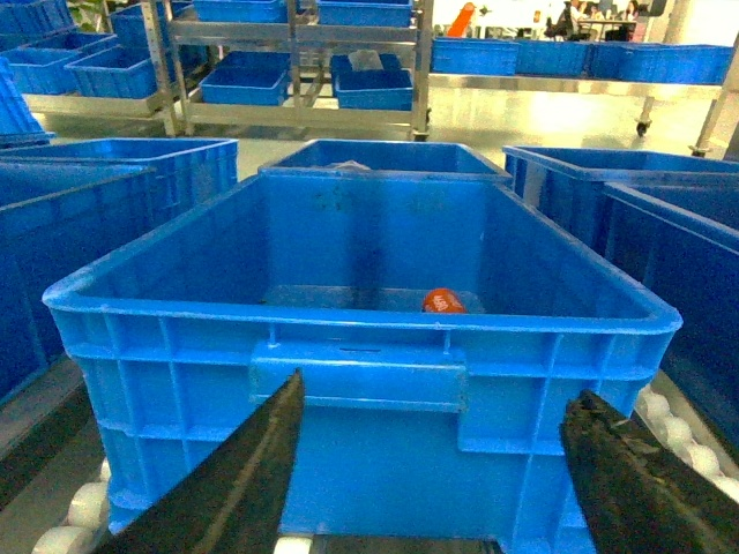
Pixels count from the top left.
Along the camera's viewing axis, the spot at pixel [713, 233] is 40.7 centimetres out.
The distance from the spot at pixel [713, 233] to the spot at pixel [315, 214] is 43.5 centimetres.
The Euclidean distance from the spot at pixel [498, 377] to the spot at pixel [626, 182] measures 51.3 centimetres.
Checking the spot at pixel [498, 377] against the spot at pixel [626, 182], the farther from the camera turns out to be the spot at pixel [626, 182].
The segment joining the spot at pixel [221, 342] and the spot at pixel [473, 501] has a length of 16.9 centimetres.
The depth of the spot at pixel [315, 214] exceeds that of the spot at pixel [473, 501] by 34.9 centimetres.
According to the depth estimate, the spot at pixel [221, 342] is 22.7 centimetres from the camera.
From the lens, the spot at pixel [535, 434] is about 24.1 centimetres away.
